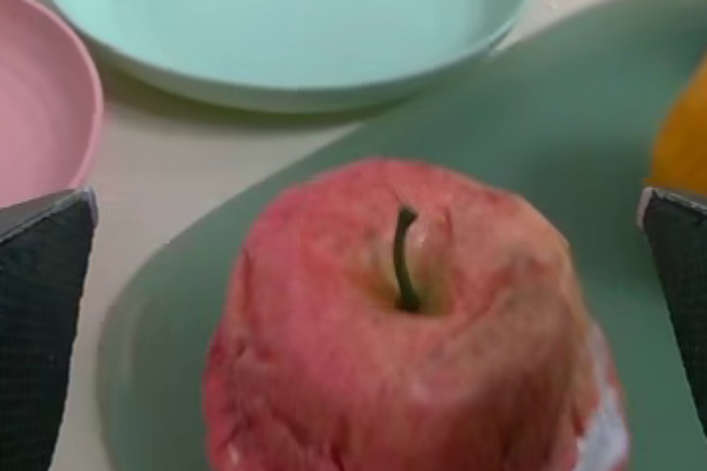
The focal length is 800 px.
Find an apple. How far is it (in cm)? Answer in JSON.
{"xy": [408, 388], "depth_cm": 11.2}
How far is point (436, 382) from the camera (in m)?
0.112
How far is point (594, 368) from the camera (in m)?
0.125
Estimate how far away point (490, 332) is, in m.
0.116
